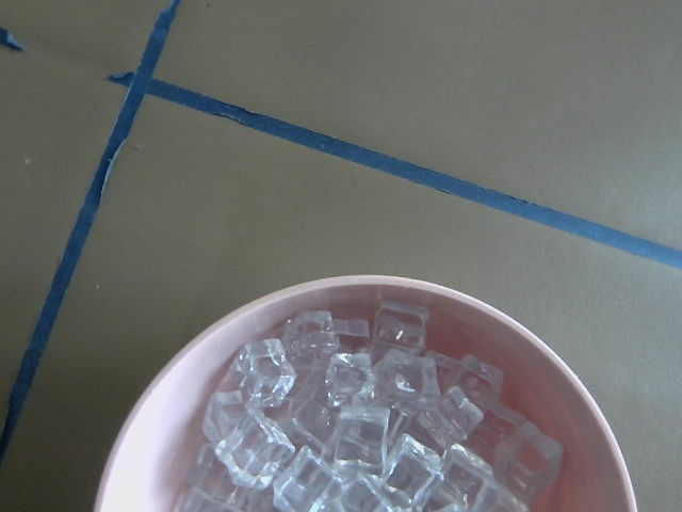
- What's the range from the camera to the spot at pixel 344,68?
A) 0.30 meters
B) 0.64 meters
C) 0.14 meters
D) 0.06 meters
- A
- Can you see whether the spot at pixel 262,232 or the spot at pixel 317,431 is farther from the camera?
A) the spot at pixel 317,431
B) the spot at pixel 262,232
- B
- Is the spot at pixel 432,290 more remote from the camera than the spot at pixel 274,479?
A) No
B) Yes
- A
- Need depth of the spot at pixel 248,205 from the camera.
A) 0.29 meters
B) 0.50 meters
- A
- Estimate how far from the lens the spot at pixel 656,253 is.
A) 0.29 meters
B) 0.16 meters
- A
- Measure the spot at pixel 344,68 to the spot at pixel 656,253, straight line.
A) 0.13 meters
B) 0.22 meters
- B
